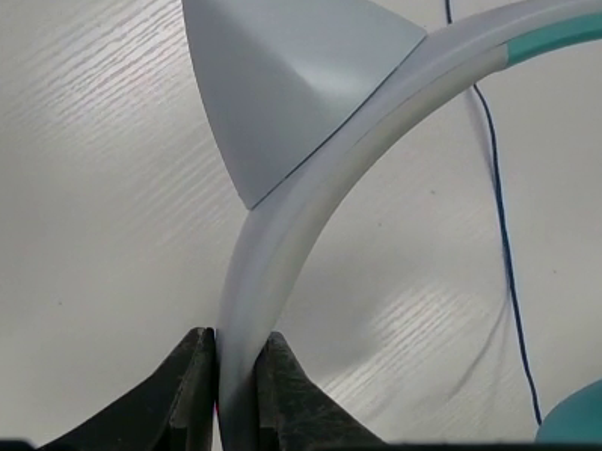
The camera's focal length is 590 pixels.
Give me the depth of the spot at (144, 325).
1) 1180 millimeters 2) 456 millimeters 3) 283 millimeters 4) 733 millimeters
Answer:
3
Is the spot at (91, 294) less than 180 millimeters away from where the picture was taken?
1) No 2) Yes
Answer:
1
The spot at (510, 300) from the spot at (577, 198), distance?
1) 125 millimeters 2) 74 millimeters
Answer:
2
How far back is the spot at (577, 198) relative to the spot at (593, 2), as seen by the camera?
1) 250 millimeters 2) 514 millimeters 3) 122 millimeters 4) 59 millimeters
Answer:
1
what depth is the spot at (510, 300) at
1) 511 millimeters 2) 345 millimeters 3) 233 millimeters
Answer:
2
